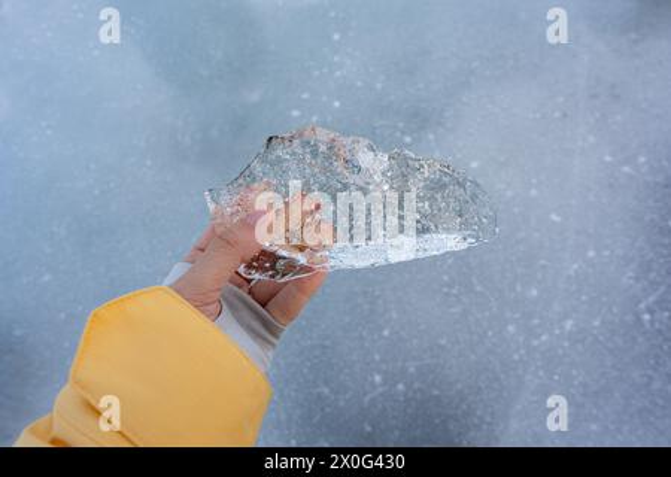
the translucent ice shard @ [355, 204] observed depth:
0.698 m.
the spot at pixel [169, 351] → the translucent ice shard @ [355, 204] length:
0.187 m.
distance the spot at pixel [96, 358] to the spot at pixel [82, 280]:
0.382 m.
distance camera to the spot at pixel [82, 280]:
0.934 m.
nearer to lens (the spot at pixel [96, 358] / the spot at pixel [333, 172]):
The spot at pixel [96, 358].
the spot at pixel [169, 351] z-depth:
0.570 m.
